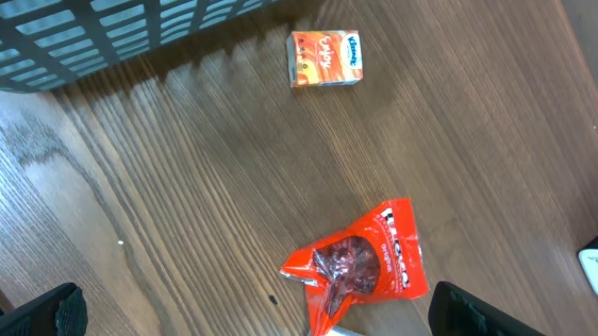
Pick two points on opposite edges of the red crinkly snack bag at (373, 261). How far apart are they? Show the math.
Real size ~ 13.6 cm
Edge pixels: (306, 293), (417, 242)
Size in pixels = sqrt((417 - 306)**2 + (293 - 242)**2) = 122 px
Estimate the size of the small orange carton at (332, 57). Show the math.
Real size ~ 7.7 cm
Edge pixels: (289, 59), (361, 57)
Size in pixels = sqrt((361 - 289)**2 + (59 - 57)**2) = 72 px
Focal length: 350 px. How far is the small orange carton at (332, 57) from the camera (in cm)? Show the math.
Depth = focal length * real size / size in pixels = 350 * 7.7 / 72 = 37.4 cm
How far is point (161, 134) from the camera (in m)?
0.34
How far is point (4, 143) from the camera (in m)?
0.31
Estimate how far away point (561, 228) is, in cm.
45.3
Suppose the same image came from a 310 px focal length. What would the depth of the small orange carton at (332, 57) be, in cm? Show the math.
Depth = focal length * real size / size in pixels = 310 * 7.7 / 72 = 33.2 cm
